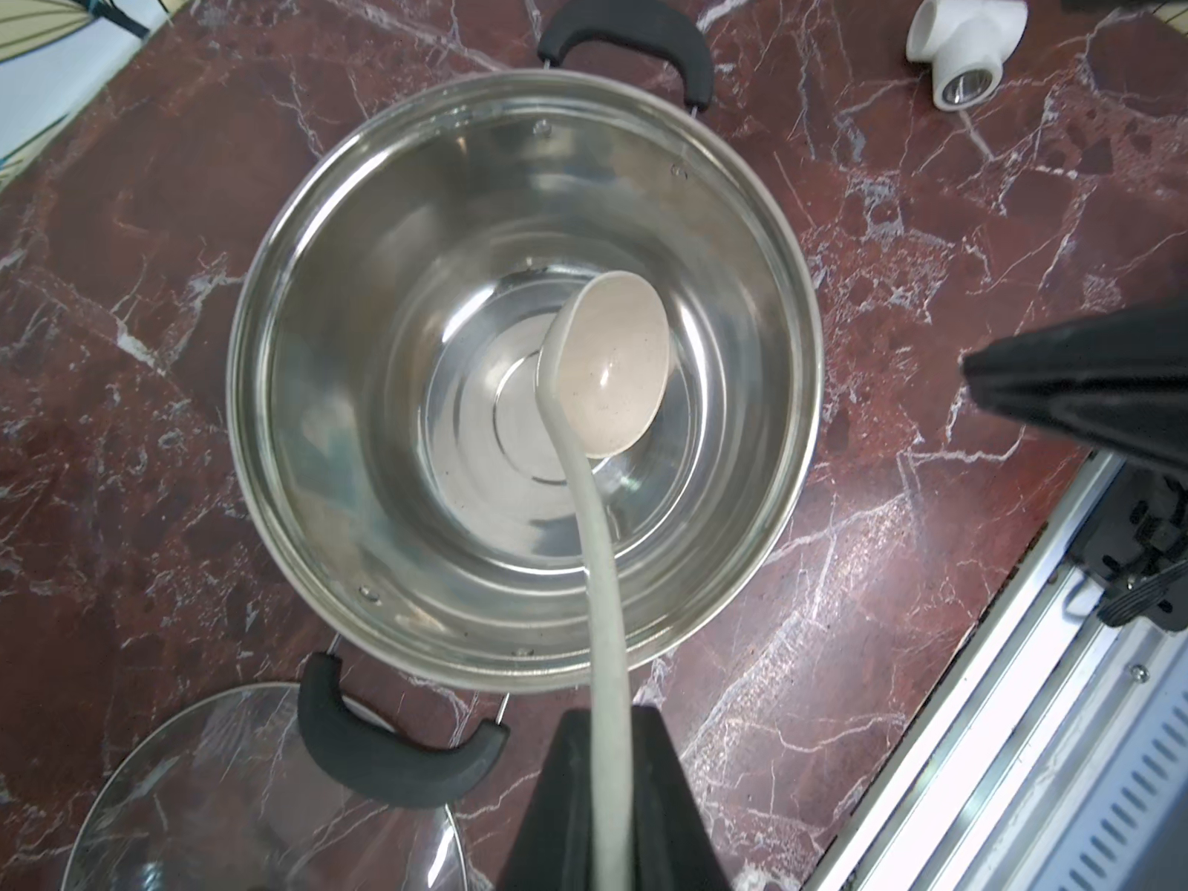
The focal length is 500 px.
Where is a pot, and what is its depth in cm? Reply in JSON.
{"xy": [330, 433], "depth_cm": 25.2}
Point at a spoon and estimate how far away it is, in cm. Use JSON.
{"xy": [603, 580], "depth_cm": 11.3}
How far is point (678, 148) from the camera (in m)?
0.24
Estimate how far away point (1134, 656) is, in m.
0.30
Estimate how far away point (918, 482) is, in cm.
32.5
